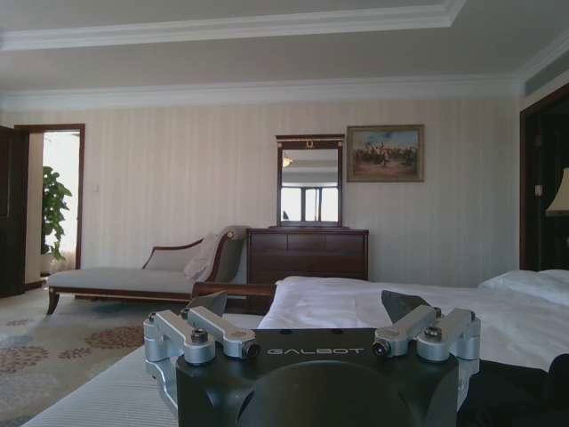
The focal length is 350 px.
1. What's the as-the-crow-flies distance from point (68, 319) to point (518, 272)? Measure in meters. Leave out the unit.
3.51
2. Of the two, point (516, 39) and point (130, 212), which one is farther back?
point (130, 212)
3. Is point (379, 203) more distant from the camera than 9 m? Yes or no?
No
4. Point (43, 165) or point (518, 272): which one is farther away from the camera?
point (43, 165)
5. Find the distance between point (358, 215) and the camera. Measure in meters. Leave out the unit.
3.70
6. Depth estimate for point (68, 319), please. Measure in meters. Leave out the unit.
3.16
